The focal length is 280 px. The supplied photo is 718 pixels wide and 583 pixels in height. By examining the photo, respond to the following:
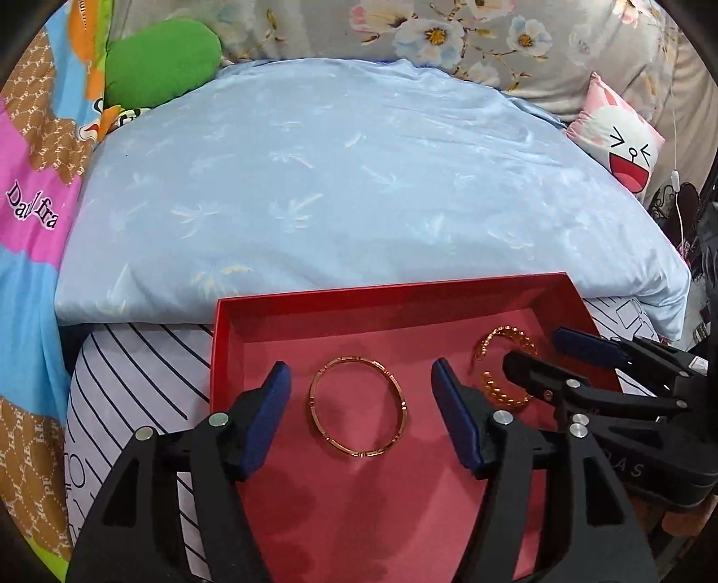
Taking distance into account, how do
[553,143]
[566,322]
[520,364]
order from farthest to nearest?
[553,143] > [566,322] > [520,364]

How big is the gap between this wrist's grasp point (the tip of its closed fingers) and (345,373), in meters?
0.034

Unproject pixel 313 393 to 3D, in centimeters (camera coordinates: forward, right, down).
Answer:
(14.9, -2.6, 5.8)

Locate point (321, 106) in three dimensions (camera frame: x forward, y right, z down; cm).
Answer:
(34.0, -5.5, -27.5)

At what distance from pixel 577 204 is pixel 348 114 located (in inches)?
13.75

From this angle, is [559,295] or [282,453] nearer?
[282,453]

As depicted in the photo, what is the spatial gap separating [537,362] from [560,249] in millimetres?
159

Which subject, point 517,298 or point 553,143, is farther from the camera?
point 553,143

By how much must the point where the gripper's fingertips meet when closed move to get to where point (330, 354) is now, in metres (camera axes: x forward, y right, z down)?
(0.034, -0.017, 0.004)

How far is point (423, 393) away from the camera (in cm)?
15.7

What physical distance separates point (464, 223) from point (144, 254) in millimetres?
246

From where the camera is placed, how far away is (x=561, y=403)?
8.2 cm

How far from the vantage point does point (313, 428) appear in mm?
139

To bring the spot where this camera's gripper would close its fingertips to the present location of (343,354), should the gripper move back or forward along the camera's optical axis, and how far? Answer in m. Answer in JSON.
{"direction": "forward", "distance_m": 0.036}

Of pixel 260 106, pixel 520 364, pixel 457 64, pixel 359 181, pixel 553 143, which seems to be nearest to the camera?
pixel 520 364

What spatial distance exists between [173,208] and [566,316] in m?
0.321

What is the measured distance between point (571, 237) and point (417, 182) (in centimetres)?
18.0

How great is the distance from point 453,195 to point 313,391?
0.201 metres

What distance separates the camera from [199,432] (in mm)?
63

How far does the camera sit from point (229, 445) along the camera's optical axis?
0.208ft

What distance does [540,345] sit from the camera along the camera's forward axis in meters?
0.183

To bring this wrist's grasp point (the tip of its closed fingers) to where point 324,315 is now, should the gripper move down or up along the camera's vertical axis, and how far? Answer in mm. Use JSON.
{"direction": "up", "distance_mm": 21}

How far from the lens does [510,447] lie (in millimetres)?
58

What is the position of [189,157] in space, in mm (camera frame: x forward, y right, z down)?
(230, -182, -144)

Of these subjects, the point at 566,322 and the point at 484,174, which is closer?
the point at 566,322

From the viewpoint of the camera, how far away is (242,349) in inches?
6.05

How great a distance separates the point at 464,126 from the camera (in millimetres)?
373
